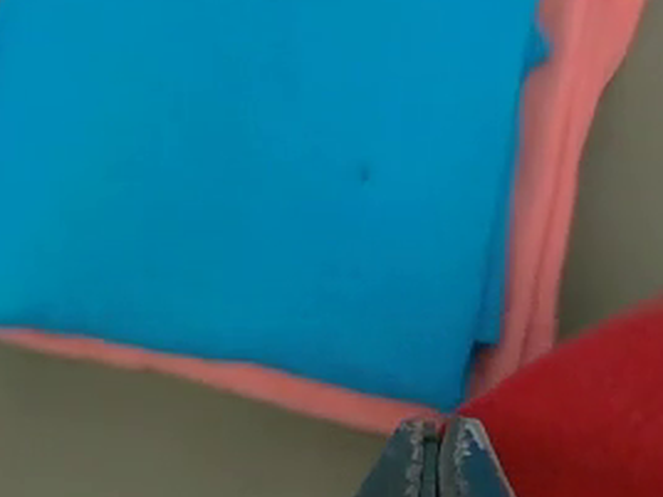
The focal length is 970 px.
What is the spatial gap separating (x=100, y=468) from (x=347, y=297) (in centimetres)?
12.1

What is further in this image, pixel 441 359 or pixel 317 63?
pixel 317 63

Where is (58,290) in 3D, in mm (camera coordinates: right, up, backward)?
(-98, -16, -360)

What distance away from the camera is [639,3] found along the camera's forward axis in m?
0.407

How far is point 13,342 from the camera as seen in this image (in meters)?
0.406

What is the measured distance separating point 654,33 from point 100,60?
22.9cm

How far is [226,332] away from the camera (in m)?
0.339

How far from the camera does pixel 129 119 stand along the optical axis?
389mm

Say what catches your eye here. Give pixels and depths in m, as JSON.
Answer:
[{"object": "blue shirt", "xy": [226, 97], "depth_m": 0.385}, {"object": "salmon shirt", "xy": [582, 50], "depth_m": 0.385}]

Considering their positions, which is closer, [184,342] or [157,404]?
[184,342]

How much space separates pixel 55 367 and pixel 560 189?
212 millimetres

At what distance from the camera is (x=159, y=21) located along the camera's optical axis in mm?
409

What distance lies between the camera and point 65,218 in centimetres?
37.4

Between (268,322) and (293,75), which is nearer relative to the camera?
(268,322)

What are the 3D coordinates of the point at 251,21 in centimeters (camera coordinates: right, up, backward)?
(-3.1, 9.1, -40.0)

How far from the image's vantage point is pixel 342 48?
385 mm

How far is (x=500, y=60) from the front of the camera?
0.368 metres

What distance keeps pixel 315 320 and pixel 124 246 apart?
0.258 ft
